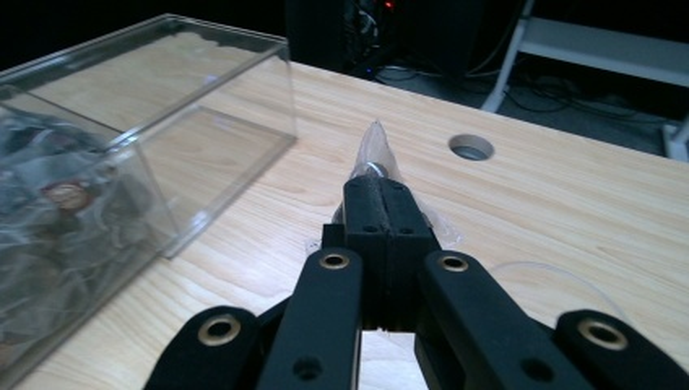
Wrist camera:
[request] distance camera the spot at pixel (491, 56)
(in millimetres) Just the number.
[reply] 1769
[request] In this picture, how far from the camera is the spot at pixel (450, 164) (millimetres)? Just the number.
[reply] 370
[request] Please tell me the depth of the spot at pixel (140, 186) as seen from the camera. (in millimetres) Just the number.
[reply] 236
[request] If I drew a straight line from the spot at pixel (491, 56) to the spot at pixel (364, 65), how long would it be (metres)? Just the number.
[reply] 0.638
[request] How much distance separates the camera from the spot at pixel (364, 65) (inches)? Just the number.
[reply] 70.9
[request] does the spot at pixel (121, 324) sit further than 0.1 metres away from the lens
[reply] Yes
